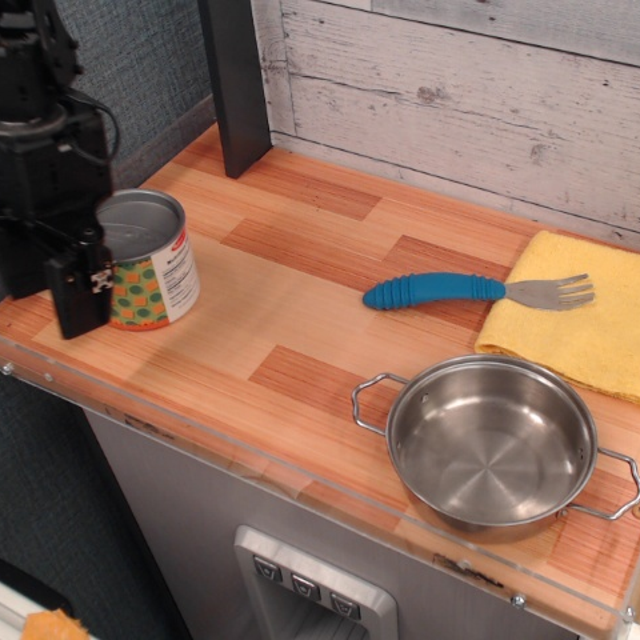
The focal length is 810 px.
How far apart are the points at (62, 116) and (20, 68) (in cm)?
3.1
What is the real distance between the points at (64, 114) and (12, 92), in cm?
2.7
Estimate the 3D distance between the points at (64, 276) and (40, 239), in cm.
3.6
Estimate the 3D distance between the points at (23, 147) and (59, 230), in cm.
4.0
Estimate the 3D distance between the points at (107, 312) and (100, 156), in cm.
8.1
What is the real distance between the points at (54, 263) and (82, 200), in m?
0.04
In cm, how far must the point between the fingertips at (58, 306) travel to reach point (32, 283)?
2.6
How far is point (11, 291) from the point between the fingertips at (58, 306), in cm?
2.8
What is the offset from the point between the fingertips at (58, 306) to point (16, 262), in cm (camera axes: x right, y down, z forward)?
-2.2, -2.4, -0.2
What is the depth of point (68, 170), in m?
0.40
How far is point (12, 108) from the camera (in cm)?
36.7
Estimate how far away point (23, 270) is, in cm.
44.6
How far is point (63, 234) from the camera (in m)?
0.38
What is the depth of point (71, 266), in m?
0.39
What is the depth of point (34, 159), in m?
0.38
